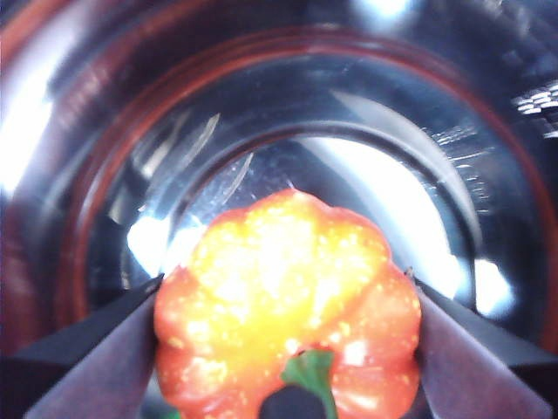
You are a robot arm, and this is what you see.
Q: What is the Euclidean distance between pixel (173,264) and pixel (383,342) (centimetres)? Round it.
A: 11
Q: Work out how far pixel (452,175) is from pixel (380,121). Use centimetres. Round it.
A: 4
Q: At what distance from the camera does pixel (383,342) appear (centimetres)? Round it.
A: 10
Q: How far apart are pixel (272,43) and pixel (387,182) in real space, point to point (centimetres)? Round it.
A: 9
